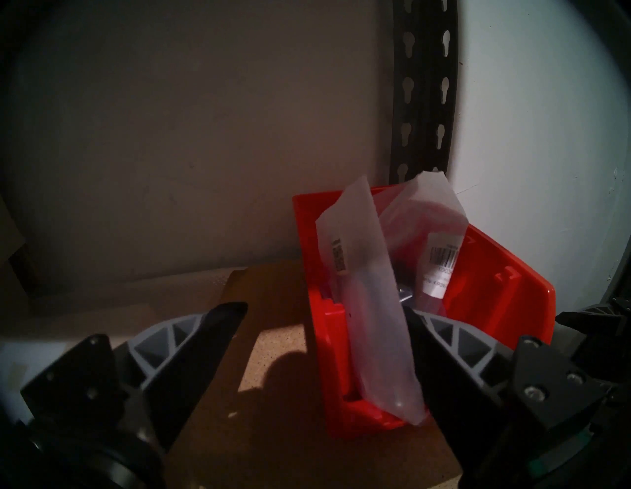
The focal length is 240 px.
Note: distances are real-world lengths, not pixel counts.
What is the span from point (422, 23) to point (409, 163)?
12.2 centimetres

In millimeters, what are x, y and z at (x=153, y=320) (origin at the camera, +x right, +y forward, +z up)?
(-93, 129, -45)

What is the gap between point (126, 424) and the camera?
4.5 centimetres

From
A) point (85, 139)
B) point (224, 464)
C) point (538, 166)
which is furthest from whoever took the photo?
point (538, 166)

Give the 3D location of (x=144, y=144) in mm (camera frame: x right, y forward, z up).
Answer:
(-148, 189, 86)

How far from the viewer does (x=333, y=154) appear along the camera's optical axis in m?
0.224

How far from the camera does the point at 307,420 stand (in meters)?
0.118

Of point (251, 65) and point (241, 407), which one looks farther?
point (251, 65)

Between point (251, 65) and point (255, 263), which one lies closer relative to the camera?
point (251, 65)

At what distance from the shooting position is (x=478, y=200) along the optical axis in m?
0.287

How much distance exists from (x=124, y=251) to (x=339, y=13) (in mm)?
302

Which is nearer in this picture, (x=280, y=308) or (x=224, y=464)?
(x=224, y=464)

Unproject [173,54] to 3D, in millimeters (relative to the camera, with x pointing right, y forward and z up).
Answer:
(-112, 159, 150)

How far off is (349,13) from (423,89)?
0.293 feet

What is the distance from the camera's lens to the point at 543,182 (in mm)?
293

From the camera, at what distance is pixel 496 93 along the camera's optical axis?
0.220m

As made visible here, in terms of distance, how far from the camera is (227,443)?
10.8 cm

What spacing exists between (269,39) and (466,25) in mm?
193

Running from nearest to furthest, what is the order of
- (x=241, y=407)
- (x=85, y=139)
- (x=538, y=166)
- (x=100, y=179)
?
(x=241, y=407) < (x=85, y=139) < (x=100, y=179) < (x=538, y=166)

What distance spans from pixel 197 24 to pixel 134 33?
0.177 ft

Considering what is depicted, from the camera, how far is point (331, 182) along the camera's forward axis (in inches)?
9.33

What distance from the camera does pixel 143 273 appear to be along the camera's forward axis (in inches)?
9.70

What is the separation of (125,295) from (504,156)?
1.346 ft
